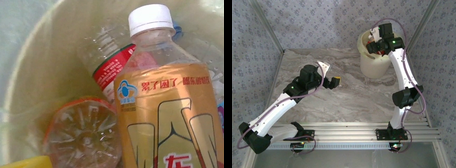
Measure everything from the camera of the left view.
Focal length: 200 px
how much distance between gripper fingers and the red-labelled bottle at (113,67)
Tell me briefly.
Right now, the red-labelled bottle at (113,67) is 9.8cm from the gripper tips.
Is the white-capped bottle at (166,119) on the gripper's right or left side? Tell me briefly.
For alignment with the white-capped bottle at (166,119), the direction of travel is right.
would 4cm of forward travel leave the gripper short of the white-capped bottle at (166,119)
no
